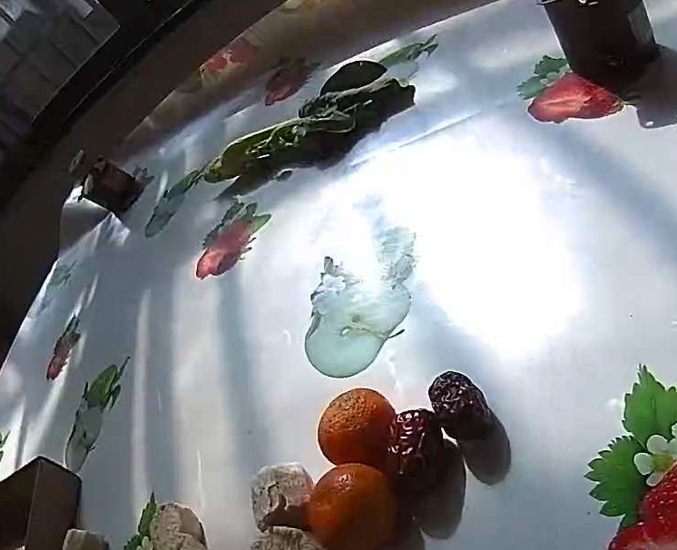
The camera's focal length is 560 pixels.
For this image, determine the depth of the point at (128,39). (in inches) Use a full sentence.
Seen from the camera, the point at (128,39) lies at a depth of 54.7in.
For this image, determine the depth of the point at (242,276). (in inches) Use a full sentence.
Seen from the camera, the point at (242,276) lies at a depth of 14.7in.
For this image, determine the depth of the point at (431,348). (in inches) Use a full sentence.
Seen from the camera, the point at (431,348) lies at a depth of 9.3in.
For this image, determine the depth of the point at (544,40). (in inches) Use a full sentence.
Seen from the camera, the point at (544,40) lies at a depth of 14.2in.
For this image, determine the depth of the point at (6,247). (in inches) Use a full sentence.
Seen from the camera, the point at (6,247) lies at a depth of 68.6in.
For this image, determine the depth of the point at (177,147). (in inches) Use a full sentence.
Seen from the camera, the point at (177,147) lies at a depth of 27.9in.
